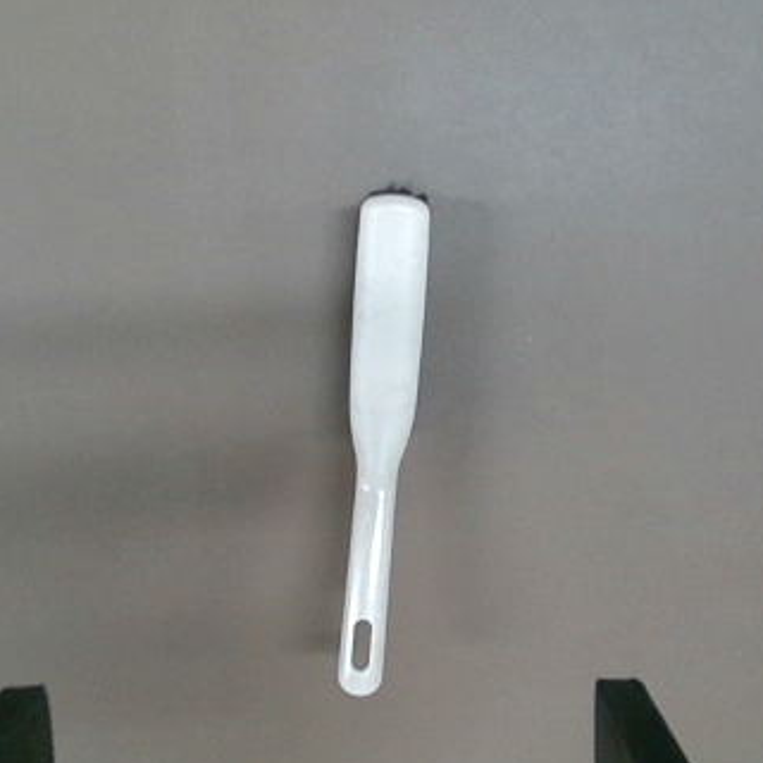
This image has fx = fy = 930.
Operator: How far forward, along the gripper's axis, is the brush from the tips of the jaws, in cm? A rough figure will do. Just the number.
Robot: 35
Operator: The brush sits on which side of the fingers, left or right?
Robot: right
